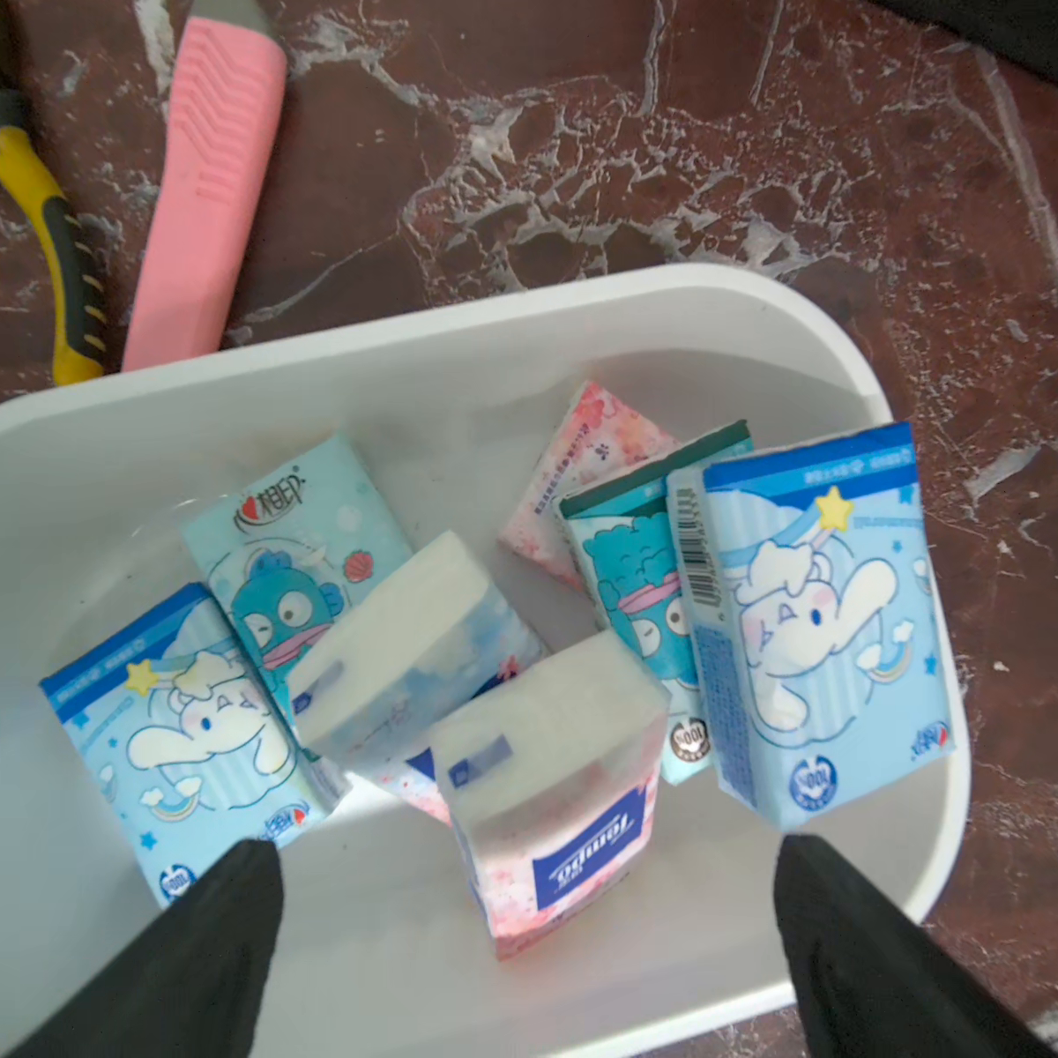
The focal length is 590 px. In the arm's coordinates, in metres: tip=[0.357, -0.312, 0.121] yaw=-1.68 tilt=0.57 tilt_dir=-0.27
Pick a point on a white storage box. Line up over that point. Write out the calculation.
White storage box: at (19, 553)
Where the gripper would land: (514, 802)
Gap right in the picture ≈ -0.126 m
Gap up in the picture ≈ 0.050 m
Picture right, in the arm's axes = (cos(yaw), sin(yaw)) = (cos(-1.68), sin(-1.68)) = (-0.109, -0.994)
Picture up, in the arm's axes = (-sin(yaw), cos(yaw)) = (0.994, -0.109)
Move = gap right * picture right + gap up * picture up = -0.126 * (-0.109, -0.994) + 0.050 * (0.994, -0.109) = (0.063, 0.120) m
New position = tip + move = (0.357, -0.312) + (0.063, 0.120) = (0.420, -0.192) m
Distance to move = sqrt(0.063^2 + 0.120^2) = 0.136 m
Lined up before the move (within 0.02 m)? 0.136 >= 0.02, so no
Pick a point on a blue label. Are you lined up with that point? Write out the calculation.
Blue label: at (577, 861)
Where the gripper would land: (514, 802)
Gap right in the picture ≈ 0.017 m
Gap up in the picture ≈ -0.021 m
Picture right, in the arm's axes = (cos(yaw), sin(yaw)) = (cos(-1.68), sin(-1.68)) = (-0.109, -0.994)
Picture up, in the arm's axes = (-sin(yaw), cos(yaw)) = (0.994, -0.109)
Move = gap right * picture right + gap up * picture up = 0.017 * (-0.109, -0.994) + (-0.021) * (0.994, -0.109) = (-0.023, -0.015) m
New position = tip + move = (0.357, -0.312) + (-0.023, -0.015) = (0.334, -0.327) m
Distance to move = sqrt((-0.023)^2 + (-0.015)^2) = 0.027 m
Lined up (within 0.02 m)? 0.027 >= 0.02, so no
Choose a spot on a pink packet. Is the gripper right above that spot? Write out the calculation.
Pink packet: at (607, 438)
Where the gripper would land: (514, 802)
Gap right in the picture ≈ 0.031 m
Gap up in the picture ≈ 0.082 m
Picture right, in the arm's axes = (cos(yaw), sin(yaw)) = (cos(-1.68), sin(-1.68)) = (-0.109, -0.994)
Picture up, in the arm's axes = (-sin(yaw), cos(yaw)) = (0.994, -0.109)
Move = gap right * picture right + gap up * picture up = 0.031 * (-0.109, -0.994) + 0.082 * (0.994, -0.109) = (0.078, -0.040) m
New position = tip + move = (0.357, -0.312) + (0.078, -0.040) = (0.435, -0.352) m
Distance to move = sqrt(0.078^2 + (-0.040)^2) = 0.088 m
Lined up (within 0.02 m)? 0.088 >= 0.02, so no
